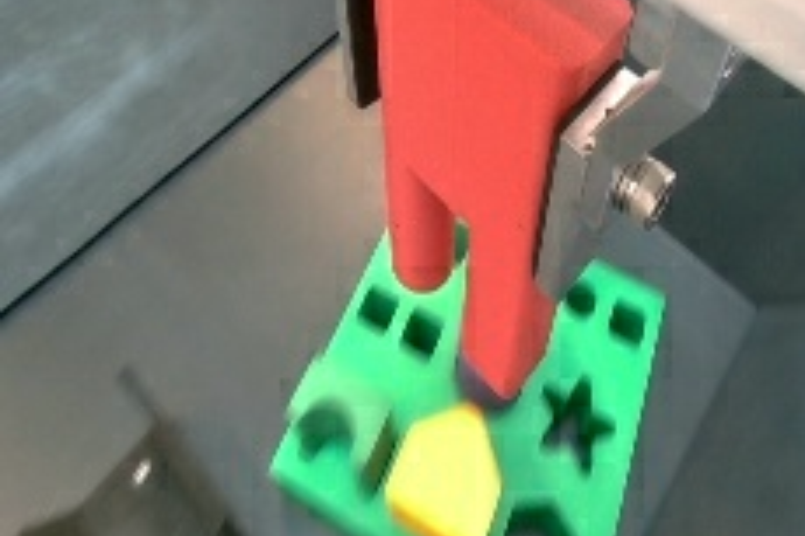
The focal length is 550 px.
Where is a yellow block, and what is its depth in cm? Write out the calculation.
Position in the image: (442, 485)
Edges: (397, 462), (497, 495)
Size in the image = sqrt((497 - 397)**2 + (495 - 462)**2) = 105 px
Physical size ~ 6.2 cm
Depth = focal length * physical size / size in the image = 550 * 6.2 / 105 = 32.5 cm
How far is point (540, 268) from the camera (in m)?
0.13
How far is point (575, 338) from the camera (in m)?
0.43
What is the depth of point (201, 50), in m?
0.56
